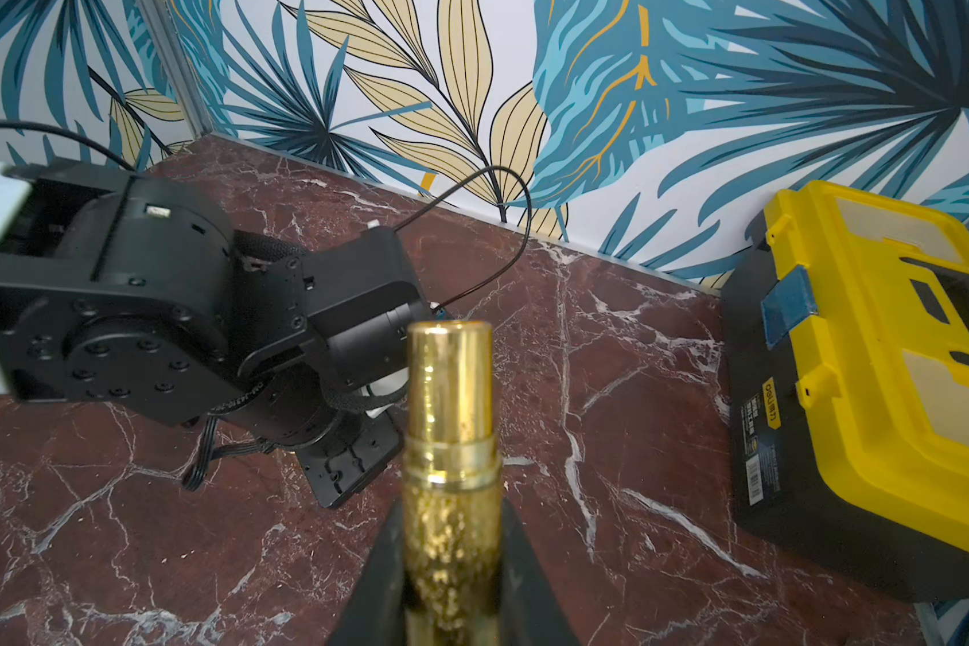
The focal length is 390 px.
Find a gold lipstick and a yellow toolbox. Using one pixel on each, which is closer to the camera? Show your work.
Gold lipstick: pixel (451, 451), depth ≈ 6.9 cm
Yellow toolbox: pixel (864, 295), depth ≈ 32.5 cm
Comparison: 6.9 < 32.5
Answer: gold lipstick
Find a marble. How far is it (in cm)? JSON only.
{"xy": [61, 544], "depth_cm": 33.4}
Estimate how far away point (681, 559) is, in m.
0.355
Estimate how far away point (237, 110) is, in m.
0.766
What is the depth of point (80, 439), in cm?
39.1
